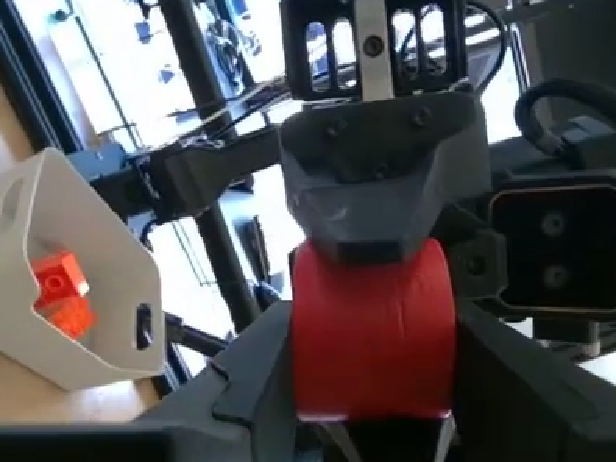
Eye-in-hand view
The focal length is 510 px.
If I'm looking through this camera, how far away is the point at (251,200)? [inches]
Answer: The depth is 49.6 inches.
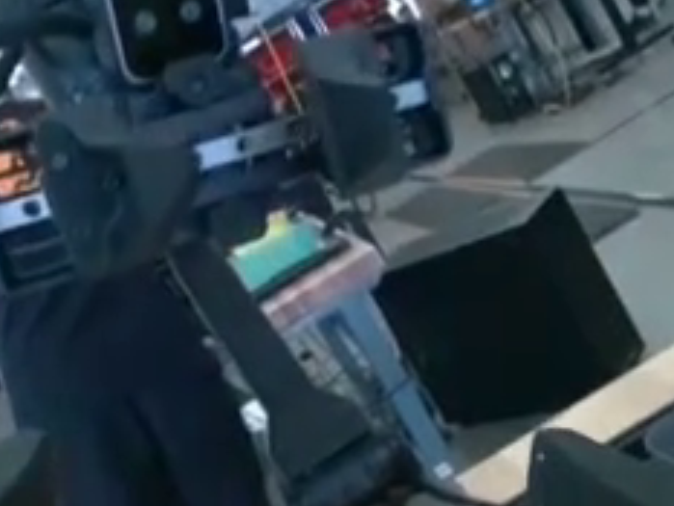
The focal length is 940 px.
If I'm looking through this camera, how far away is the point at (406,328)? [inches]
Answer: The depth is 107.4 inches.
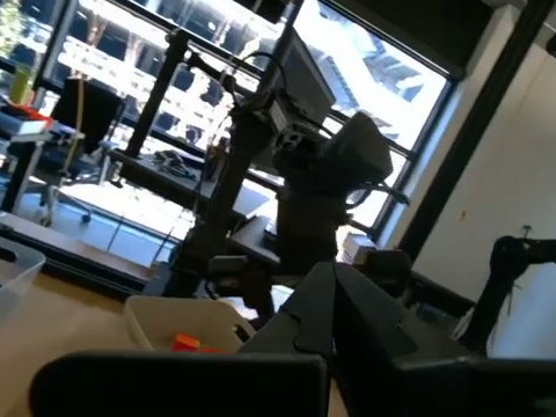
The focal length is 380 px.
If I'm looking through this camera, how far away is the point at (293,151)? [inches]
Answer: The depth is 18.1 inches.
